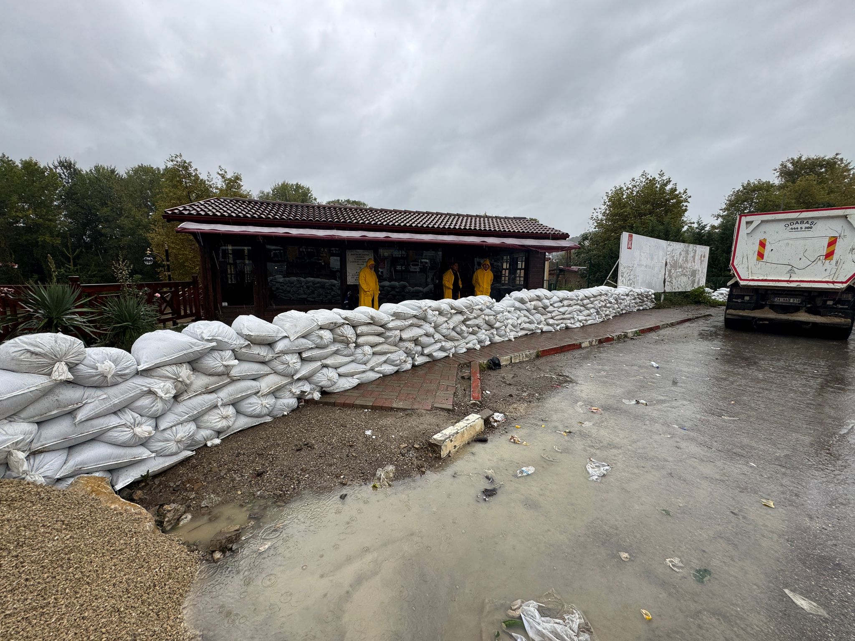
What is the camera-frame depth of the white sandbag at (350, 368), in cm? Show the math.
Opposite edges: (338, 374), (365, 364)
Real size across the line of sight ≈ 33.2 cm
Size in the image = √((365 − 338)² + (374 − 364)²) = 29 px
Focal length ≈ 350 px
Depth = focal length × real size ÷ size in the image = 350 × 33.2 ÷ 29 = 400.7 cm
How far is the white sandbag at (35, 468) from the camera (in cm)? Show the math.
Opposite edges: (8, 464), (64, 464)
Real size across the line of sight ≈ 32.1 cm
Size in the image = 64 − 8 = 56 px
Depth = focal length × real size ÷ size in the image = 350 × 32.1 ÷ 56 = 200.6 cm
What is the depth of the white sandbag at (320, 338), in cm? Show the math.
Opposite edges: (303, 336), (333, 336)
Real size across the line of sight ≈ 31.0 cm
Size in the image = 333 − 303 = 30 px
Depth = focal length × real size ÷ size in the image = 350 × 31.0 ÷ 30 = 361.7 cm
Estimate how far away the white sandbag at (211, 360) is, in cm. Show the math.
Opposite edges: (189, 361), (238, 362)
Real size across the line of sight ≈ 39.5 cm
Size in the image = √((238 − 189)² + (362 − 361)²) = 49 px
Depth = focal length × real size ÷ size in the image = 350 × 39.5 ÷ 49 = 282.1 cm
